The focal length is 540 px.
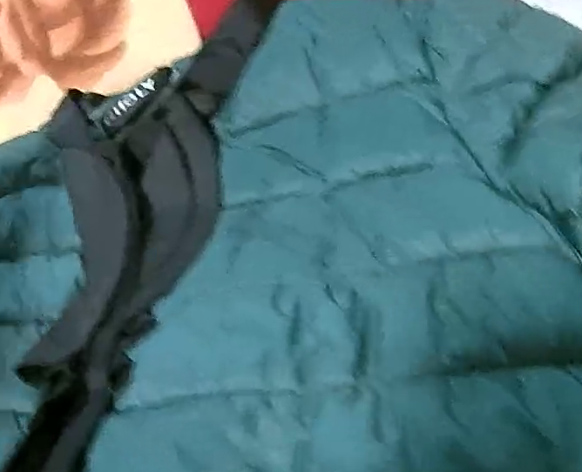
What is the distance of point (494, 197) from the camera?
0.19 meters

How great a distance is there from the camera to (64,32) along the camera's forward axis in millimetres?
390

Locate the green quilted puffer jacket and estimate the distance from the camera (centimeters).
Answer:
(368,371), 15.1 centimeters

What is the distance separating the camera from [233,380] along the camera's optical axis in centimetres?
16.1

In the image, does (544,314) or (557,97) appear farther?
(557,97)

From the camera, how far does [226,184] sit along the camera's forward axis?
0.829ft

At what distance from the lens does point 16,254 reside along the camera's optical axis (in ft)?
0.90

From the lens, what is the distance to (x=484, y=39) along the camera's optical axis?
23.4cm

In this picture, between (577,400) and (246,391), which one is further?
(246,391)

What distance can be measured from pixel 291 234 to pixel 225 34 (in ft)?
0.46

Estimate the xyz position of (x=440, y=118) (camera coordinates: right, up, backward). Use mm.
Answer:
(64, 54, -228)

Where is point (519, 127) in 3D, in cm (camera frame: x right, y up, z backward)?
(9.2, 4.9, -20.6)

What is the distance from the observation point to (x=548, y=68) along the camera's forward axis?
0.714 feet

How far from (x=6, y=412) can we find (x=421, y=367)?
0.16 meters

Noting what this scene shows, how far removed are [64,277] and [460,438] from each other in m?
0.20

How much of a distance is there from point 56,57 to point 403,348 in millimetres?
379

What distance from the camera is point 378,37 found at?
0.841 ft

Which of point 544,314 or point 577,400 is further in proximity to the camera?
point 544,314
